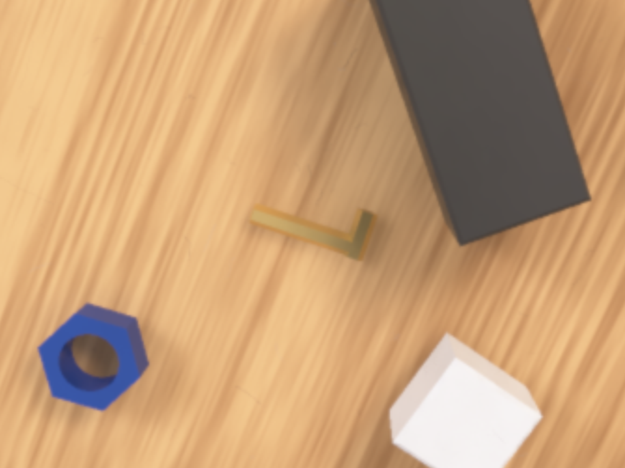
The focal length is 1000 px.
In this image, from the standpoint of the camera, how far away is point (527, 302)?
11.50 inches

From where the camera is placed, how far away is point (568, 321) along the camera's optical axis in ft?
0.959

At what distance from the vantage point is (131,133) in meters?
0.290

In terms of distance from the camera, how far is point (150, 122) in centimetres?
28.9

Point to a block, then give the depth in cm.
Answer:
[472, 71], 23.9 cm

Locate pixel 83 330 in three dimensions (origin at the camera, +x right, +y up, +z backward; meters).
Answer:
(-0.064, -0.027, -0.285)

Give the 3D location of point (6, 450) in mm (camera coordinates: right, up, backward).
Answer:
(-92, -65, -306)

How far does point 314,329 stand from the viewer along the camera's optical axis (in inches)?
11.66

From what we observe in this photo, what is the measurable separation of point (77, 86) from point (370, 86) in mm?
82

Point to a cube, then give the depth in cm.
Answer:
(463, 416), 26.8 cm

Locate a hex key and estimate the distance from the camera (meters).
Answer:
[318, 232], 0.286 meters

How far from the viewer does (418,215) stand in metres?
0.290

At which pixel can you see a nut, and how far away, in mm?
(77,379), 293 mm

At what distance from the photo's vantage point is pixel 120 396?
302 mm

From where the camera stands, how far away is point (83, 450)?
305 millimetres
